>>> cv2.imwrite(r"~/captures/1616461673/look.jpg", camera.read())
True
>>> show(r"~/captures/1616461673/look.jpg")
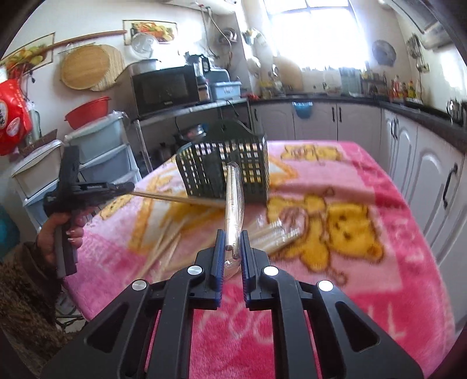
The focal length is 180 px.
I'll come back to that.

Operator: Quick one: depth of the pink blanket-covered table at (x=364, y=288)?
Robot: 15 centimetres
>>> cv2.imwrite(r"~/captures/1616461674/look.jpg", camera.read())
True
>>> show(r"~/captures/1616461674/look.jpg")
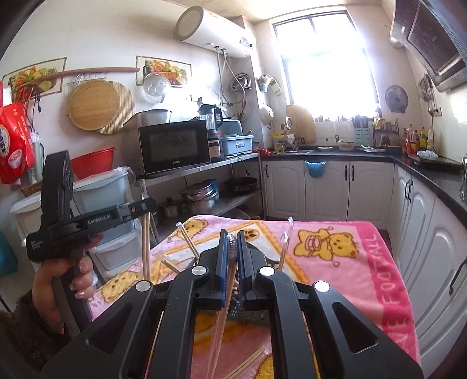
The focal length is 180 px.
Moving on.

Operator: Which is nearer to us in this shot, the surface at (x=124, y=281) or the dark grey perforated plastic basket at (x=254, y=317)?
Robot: The dark grey perforated plastic basket at (x=254, y=317)
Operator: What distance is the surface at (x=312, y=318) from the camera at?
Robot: 6 centimetres
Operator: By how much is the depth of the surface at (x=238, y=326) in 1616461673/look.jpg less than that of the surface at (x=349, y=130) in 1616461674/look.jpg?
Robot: 139 centimetres
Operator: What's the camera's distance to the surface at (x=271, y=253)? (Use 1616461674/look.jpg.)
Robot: 51 centimetres
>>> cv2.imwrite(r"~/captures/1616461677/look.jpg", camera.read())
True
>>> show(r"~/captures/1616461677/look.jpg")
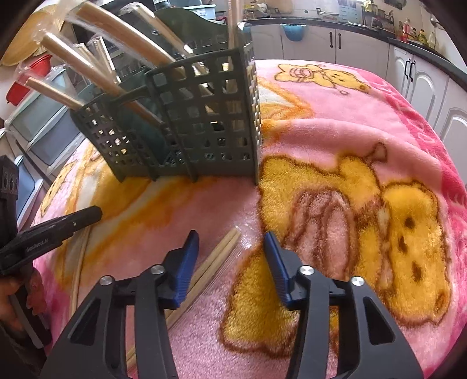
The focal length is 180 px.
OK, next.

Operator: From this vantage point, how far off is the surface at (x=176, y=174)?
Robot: 17 centimetres
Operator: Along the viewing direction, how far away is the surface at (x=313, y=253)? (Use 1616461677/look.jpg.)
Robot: 11 centimetres
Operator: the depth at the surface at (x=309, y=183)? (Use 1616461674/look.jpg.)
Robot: 148 centimetres
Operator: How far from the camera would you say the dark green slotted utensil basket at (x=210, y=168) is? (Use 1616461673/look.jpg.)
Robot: 34 centimetres
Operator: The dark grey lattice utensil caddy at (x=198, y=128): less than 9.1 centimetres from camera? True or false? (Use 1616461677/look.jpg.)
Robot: False
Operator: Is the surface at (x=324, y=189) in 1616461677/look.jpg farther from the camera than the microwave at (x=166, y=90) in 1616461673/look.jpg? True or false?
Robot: False
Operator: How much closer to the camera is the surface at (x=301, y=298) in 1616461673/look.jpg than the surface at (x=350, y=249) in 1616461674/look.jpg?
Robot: 37 centimetres
